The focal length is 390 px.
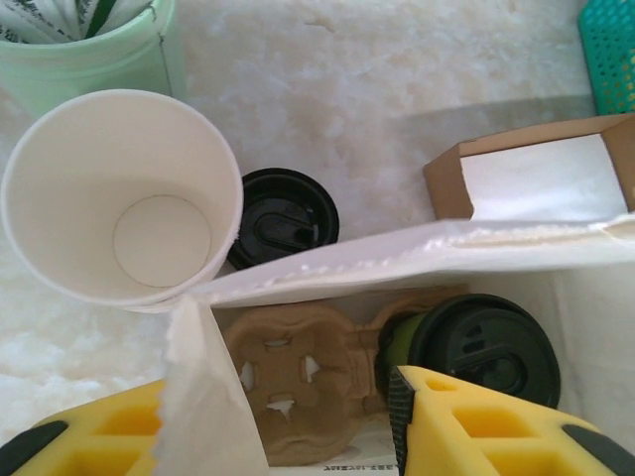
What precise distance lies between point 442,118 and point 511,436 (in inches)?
14.23

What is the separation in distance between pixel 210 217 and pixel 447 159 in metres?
0.202

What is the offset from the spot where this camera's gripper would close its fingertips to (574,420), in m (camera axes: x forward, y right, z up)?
(-0.027, 0.045, 0.003)

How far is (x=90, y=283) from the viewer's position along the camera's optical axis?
170 millimetres

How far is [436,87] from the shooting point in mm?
384

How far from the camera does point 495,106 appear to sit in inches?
15.61

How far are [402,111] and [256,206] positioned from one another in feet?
0.575

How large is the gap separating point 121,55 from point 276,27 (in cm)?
22.1

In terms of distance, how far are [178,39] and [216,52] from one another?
13.8 cm

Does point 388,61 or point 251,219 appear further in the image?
point 388,61

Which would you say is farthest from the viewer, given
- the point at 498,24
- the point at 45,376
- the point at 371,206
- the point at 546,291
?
the point at 498,24

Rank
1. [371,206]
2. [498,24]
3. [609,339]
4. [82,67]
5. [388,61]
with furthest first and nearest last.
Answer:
[498,24] > [388,61] > [371,206] > [609,339] > [82,67]

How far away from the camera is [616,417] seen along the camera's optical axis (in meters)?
0.202

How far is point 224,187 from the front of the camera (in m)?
0.181

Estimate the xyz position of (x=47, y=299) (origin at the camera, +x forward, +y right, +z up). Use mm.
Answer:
(276, -189, -42)

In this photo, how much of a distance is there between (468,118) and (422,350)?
26.8 cm

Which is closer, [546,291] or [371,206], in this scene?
[546,291]

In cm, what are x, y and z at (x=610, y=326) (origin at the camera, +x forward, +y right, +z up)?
(20.5, 15.9, -4.5)

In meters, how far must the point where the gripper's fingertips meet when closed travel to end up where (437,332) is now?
0.142

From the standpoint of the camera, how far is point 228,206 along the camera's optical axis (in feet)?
0.571

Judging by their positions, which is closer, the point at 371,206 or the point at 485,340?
the point at 485,340

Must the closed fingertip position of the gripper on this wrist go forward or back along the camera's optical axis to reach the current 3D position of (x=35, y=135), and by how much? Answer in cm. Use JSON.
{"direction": "forward", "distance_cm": 5.5}

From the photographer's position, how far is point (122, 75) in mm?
186

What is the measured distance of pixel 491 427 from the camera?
73 millimetres

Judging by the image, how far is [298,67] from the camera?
1.161ft

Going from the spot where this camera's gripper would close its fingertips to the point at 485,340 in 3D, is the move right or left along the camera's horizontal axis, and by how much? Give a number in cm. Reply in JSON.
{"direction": "right", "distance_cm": 9.3}

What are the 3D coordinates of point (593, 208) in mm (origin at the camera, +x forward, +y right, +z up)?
(402, 295, 34)
